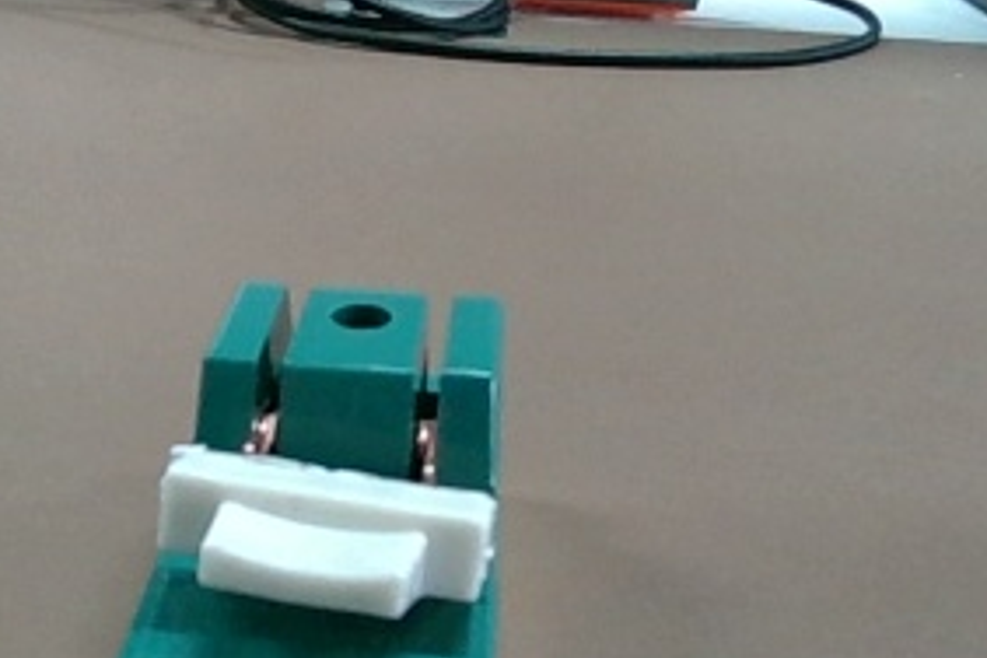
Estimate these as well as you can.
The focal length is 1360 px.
Tip to tip, the white slider measures about 1.5 in.
